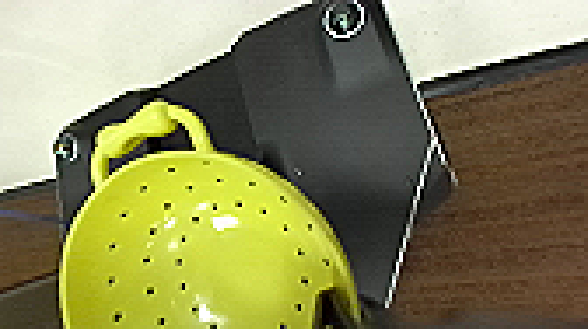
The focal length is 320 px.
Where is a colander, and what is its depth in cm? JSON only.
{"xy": [204, 250], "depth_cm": 15.7}
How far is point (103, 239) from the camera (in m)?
0.142
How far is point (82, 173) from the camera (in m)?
0.592
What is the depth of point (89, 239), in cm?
13.9
